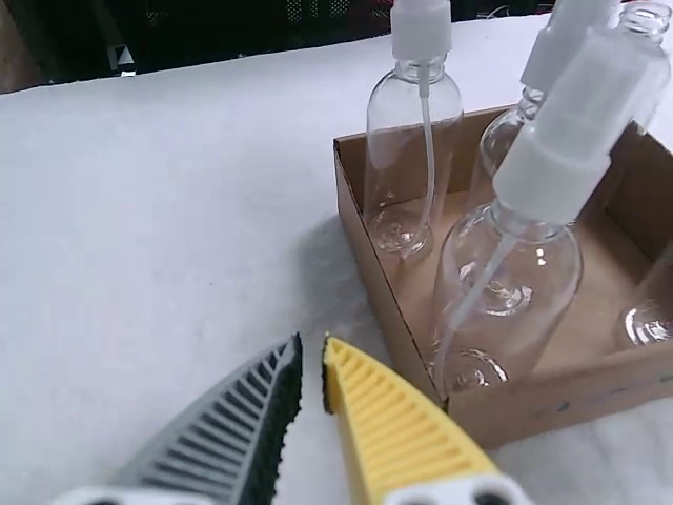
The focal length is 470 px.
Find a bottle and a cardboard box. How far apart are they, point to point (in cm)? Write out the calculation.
Bottle: at (414, 110), depth: about 20.7 cm
Cardboard box: at (583, 381), depth: about 17.5 cm
Difference in the image plane: about 12.2 cm
Depth difference = 20.7 - 17.5 = 3.2 cm
Straight-line distance = sqrt(difference in the image plane^2 + depth difference^2) = sqrt(12.2^2 + 3.2^2) = 12.6 cm
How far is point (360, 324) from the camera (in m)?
0.251
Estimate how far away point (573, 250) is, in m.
0.153
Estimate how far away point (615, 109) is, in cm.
10.6
